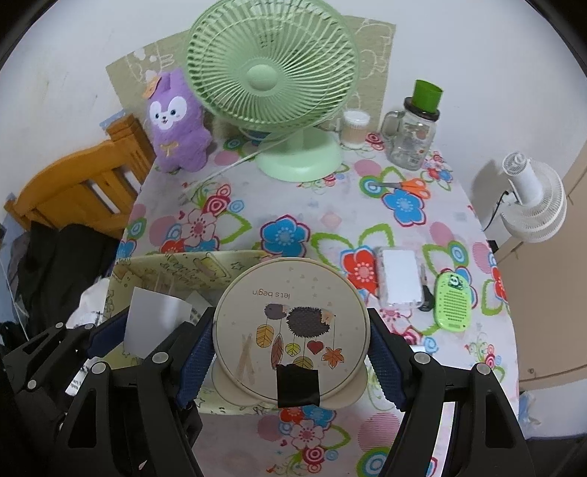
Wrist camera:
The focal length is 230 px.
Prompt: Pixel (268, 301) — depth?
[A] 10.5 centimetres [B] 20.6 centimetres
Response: A

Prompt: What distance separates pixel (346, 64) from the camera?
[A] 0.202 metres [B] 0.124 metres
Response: A

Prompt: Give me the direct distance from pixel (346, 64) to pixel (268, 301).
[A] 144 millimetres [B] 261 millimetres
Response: B

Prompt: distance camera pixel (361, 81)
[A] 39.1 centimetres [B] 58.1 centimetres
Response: A

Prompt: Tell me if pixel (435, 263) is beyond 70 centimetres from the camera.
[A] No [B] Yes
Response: A

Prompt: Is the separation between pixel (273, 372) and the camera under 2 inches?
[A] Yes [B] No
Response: B

